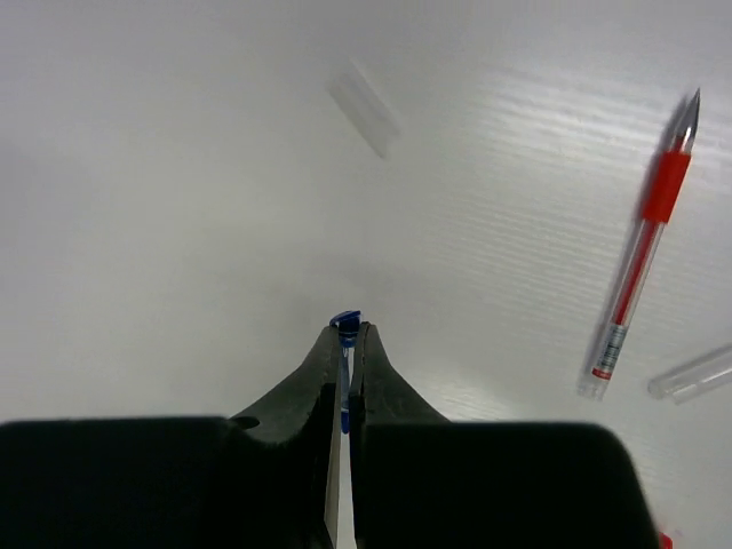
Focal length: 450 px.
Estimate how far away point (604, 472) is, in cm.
3.1
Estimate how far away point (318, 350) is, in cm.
11.9
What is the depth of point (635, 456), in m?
0.21
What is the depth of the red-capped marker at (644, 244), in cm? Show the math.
Real span ≈ 13.6 cm
Edge pixels: (591, 397), (699, 90)
Span in pixels = √((699 - 591)² + (397 - 90)²) = 325 px
Depth = focal length · real span / span in pixels = 450 · 13.6 / 325 = 18.8 cm
